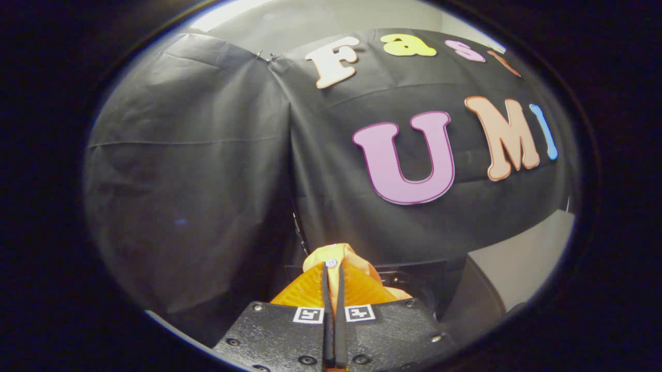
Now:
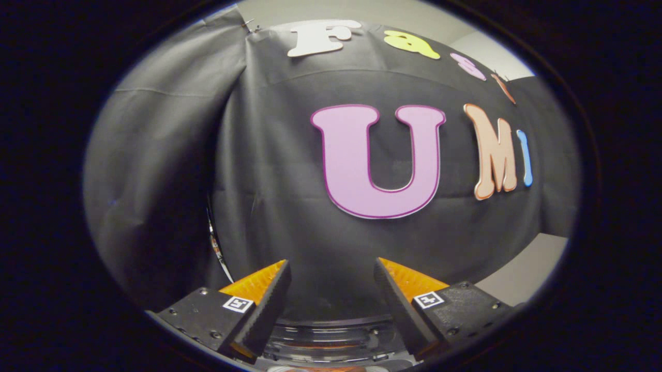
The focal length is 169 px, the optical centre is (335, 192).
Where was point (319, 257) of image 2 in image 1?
[375, 236]
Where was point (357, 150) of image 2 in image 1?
[389, 156]
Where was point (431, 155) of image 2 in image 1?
[443, 150]
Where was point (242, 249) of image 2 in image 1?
[320, 233]
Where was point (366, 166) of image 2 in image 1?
[397, 167]
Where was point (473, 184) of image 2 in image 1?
[486, 167]
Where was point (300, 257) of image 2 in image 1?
[360, 236]
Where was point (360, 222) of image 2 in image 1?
[401, 207]
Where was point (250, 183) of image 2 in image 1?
[321, 188]
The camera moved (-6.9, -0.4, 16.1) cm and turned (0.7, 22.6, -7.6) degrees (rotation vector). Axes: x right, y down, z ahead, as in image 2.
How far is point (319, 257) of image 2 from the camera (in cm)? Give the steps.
In image 1: (375, 236)
Lens distortion: too large to triangulate
Estimated depth ≈ 38.6 cm
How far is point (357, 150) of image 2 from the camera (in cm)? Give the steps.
In image 1: (389, 156)
Lens distortion: too large to triangulate
Estimated depth ≈ 35.5 cm
